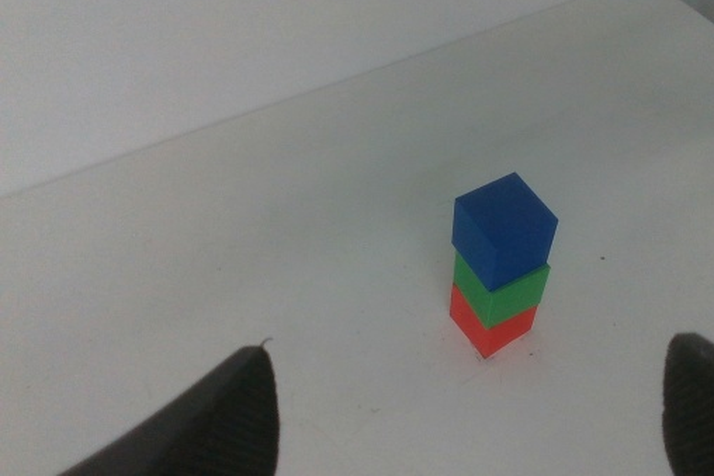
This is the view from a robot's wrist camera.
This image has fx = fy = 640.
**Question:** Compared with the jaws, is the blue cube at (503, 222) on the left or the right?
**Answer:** right

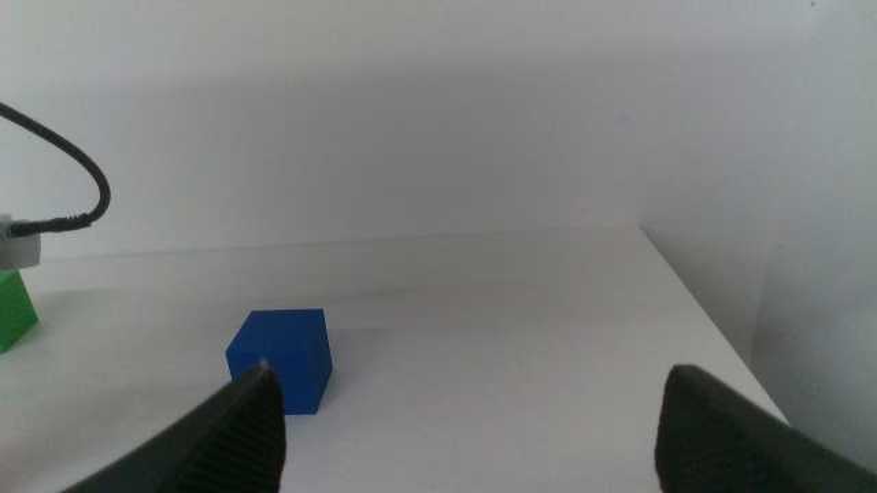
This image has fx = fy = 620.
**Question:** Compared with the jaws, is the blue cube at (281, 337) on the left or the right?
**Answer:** left

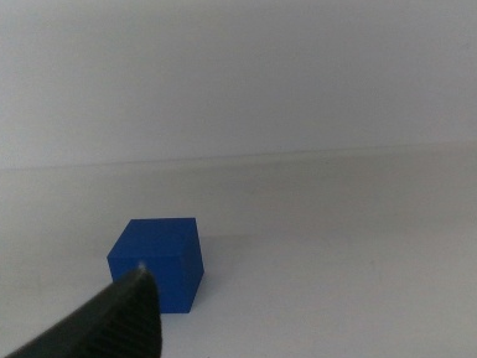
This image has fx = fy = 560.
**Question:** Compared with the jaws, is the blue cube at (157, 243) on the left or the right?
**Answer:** left

